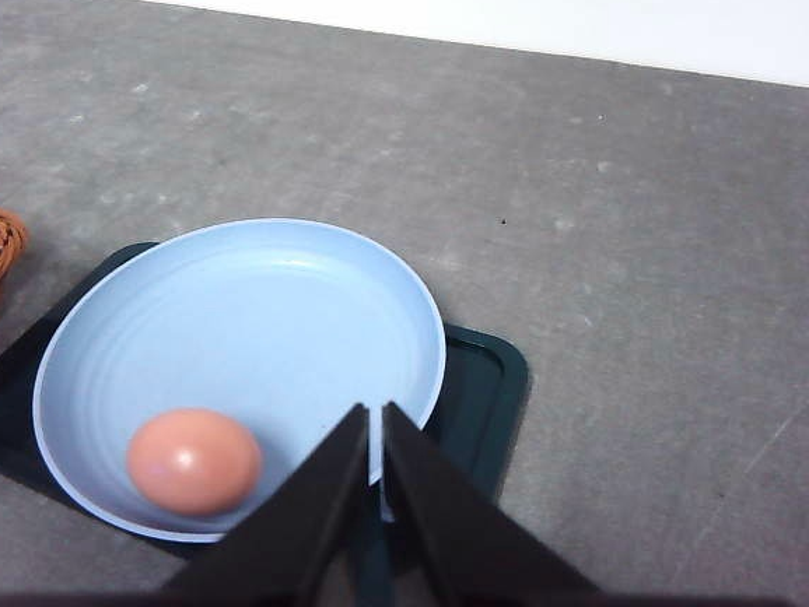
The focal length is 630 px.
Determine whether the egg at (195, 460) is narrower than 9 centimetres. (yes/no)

yes

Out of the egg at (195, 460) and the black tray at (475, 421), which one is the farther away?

I'd go with the black tray.

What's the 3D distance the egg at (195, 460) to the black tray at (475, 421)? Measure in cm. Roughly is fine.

Around 13 centimetres, point to point.

